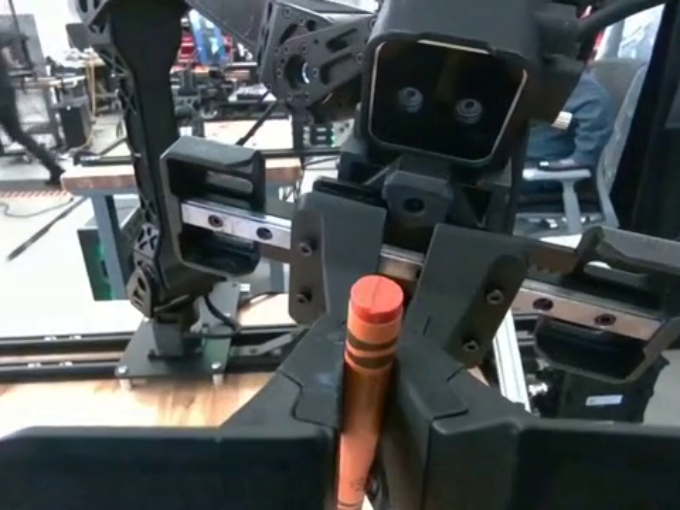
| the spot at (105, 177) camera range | 1.46 metres |
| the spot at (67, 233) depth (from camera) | 3.28 metres |
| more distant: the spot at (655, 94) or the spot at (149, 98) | The spot at (655, 94) |
